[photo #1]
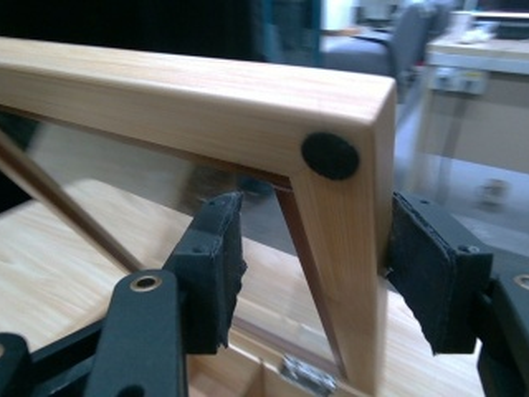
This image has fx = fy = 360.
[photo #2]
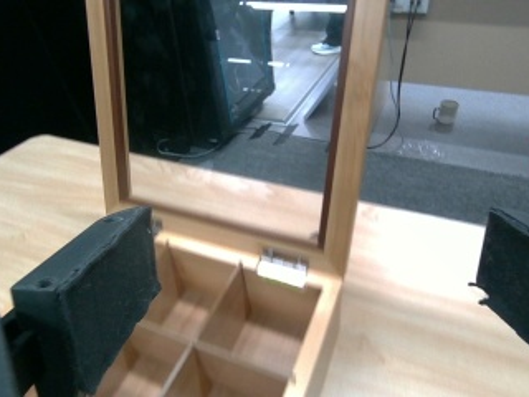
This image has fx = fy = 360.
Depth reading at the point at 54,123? 1322 millimetres
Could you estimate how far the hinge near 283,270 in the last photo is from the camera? 277 millimetres
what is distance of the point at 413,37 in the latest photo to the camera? 1268 millimetres
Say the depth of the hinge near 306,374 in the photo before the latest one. 234 millimetres
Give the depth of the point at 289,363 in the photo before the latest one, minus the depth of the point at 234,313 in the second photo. -53 millimetres
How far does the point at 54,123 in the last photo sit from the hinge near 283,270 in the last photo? 1335 millimetres
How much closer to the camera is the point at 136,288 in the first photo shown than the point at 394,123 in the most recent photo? 1615 millimetres
